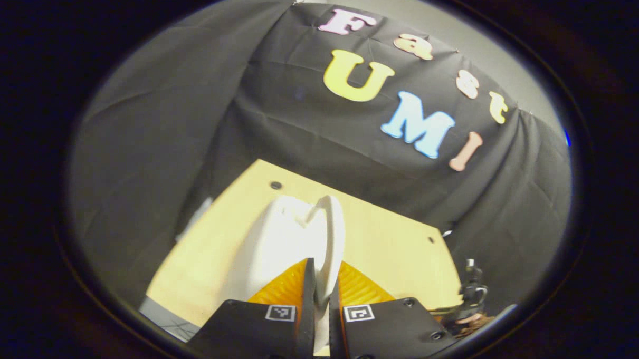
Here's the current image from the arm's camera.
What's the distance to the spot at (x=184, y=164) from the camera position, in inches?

It's about 32.5 in away.

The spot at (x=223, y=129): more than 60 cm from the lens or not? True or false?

True

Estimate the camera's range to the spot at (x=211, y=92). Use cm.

Its depth is about 76.0 cm.

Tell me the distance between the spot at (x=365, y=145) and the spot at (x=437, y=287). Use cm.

The distance is about 98.2 cm.

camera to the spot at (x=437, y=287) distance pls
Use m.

Close to 0.472 m.

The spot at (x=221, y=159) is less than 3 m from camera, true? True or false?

True

